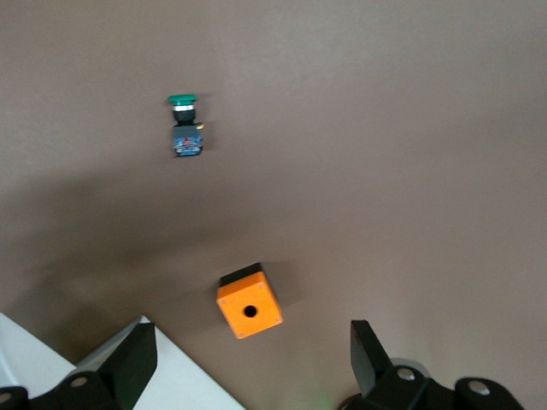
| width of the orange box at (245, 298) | 8 cm. |
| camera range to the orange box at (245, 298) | 48 cm. |
